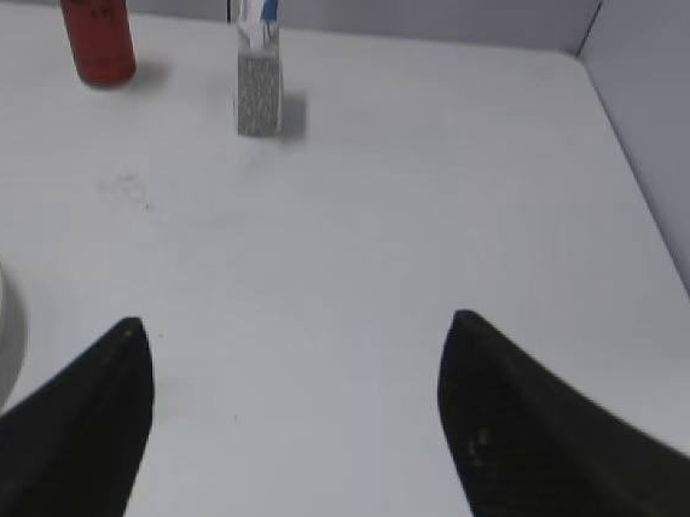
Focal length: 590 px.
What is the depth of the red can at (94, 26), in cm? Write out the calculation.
Physical size ~ 5.3 cm
Endpoints: (68, 31), (127, 21)
Size in the image = sqrt((127 - 68)**2 + (31 - 21)**2) = 60 px
Distance from the camera = focal length * physical size / size in the image = 590 * 5.3 / 60 = 52.1 cm
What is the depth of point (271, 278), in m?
0.423
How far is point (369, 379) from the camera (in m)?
0.368
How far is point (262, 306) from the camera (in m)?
0.405
